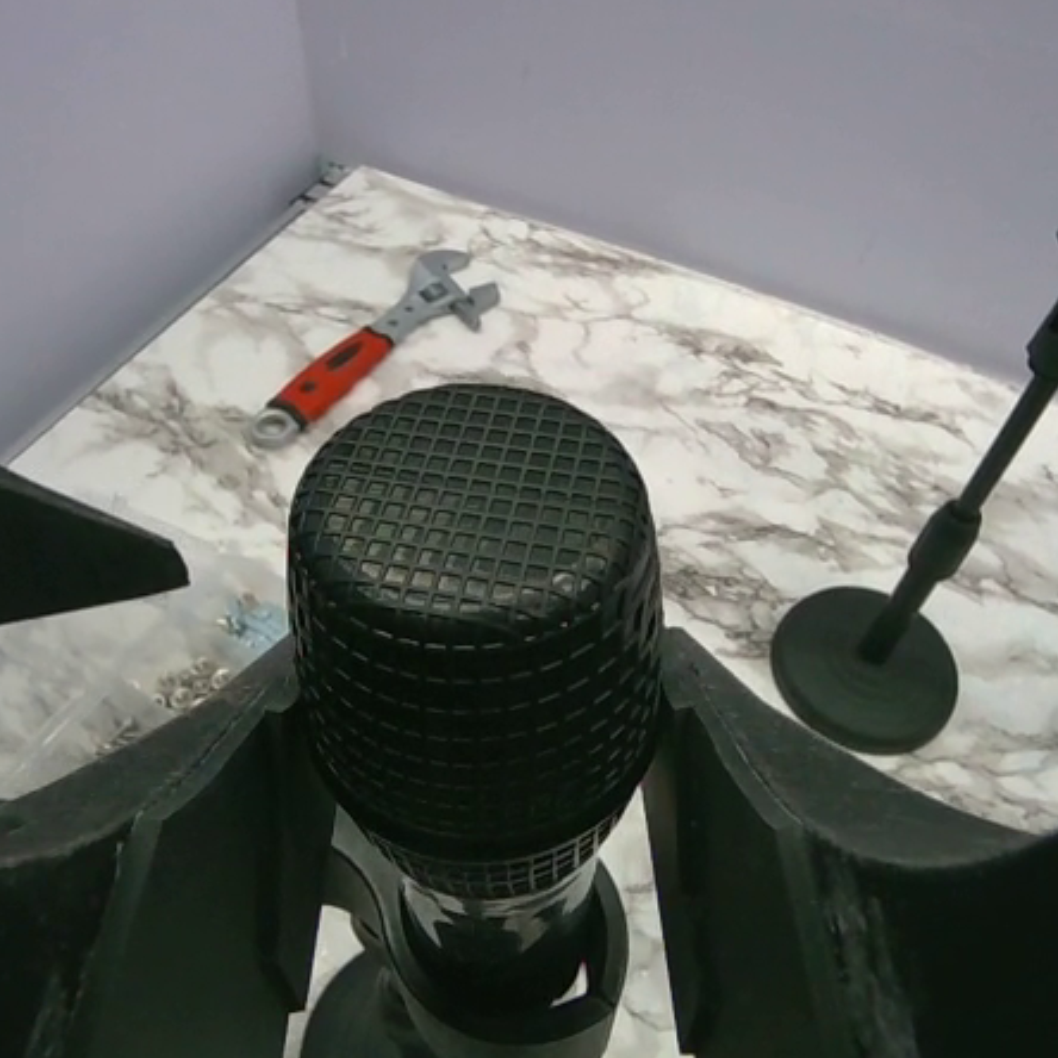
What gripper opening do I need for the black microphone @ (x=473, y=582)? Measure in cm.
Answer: My estimate is 4.3 centimeters.
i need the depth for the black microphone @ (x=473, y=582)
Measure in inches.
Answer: Somewhere near 3.8 inches.
